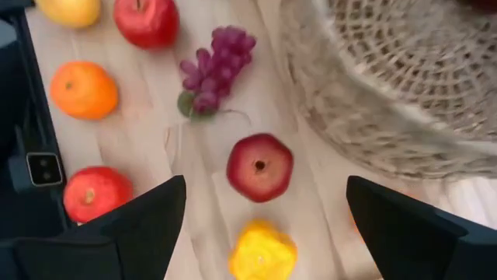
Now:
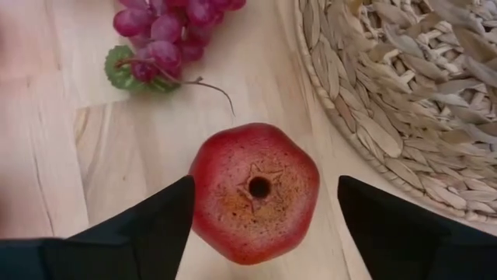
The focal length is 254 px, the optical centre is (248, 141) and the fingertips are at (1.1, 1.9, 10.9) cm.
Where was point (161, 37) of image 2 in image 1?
[206, 89]
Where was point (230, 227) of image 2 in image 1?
[248, 184]
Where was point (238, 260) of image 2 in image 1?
[255, 199]
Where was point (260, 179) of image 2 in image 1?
[260, 161]
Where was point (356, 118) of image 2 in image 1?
[324, 122]
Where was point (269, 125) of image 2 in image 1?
[267, 134]
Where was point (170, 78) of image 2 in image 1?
[213, 110]
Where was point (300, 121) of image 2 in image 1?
[291, 126]
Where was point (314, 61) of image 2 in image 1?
[297, 88]
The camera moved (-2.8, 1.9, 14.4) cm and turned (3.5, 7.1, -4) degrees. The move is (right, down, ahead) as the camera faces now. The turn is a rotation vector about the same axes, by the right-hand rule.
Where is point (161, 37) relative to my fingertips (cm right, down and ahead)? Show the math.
Same point in image 1: (206, 89)
Lens distortion: small
Corrected for the turn = (206, 89) rotated by (-3.5, -7.1, 4) degrees = (177, 100)
Shift in y = 100 − 37 = 63 px
Pixels from centre = 100 − 141 = -41 px
Depth = (focal length × move down − pixels from centre × move ahead) / shift = (254 × 1.9 − (-41) × 14.4) / 63 = (482.6 − (-590.4)) / 63 = 1073 / 63 = 17.0 cm
Right of the camera = (x − centre x) × depth / focal length = (161 − 248) × 17.0 / 254 = -5.8 cm
Down from the camera = (y − centre y) × depth / focal length = (37 − 141) × 17.0 / 254 = -7.0 cm
Offset = (right, down, depth) − fingertips = (-5.8, -7.0, 17.0) − (1.1, 1.9, 10.9) = (-6.9, -8.9, 6.1) cm
Between the fingers? no
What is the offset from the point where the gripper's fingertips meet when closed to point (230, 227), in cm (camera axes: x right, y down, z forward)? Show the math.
Same point in image 1: (248, 184)
Lens distortion: small
Corrected for the turn = (248, 184) rotated by (-3.5, -7.1, 4) degrees = (213, 199)
Shift in y = 199 − 227 = -28 px
Pixels from centre = 199 − 141 = 58 px
Depth = (focal length × move down − pixels from centre × move ahead) / shift = (254 × 1.9 − 58 × 14.4) / (-28) = (482.6 − 835.2) / (-28) = -352.6 / (-28) = 12.6 cm
Right of the camera = (x − centre x) × depth / focal length = (230 − 248) × 12.6 / 254 = -0.9 cm
Down from the camera = (y − centre y) × depth / focal length = (227 − 141) × 12.6 / 254 = 4.3 cm
Offset = (right, down, depth) − fingertips = (-0.9, 4.3, 12.6) − (1.1, 1.9, 10.9) = (-2.0, 2.4, 1.7) cm
Between the fingers? no
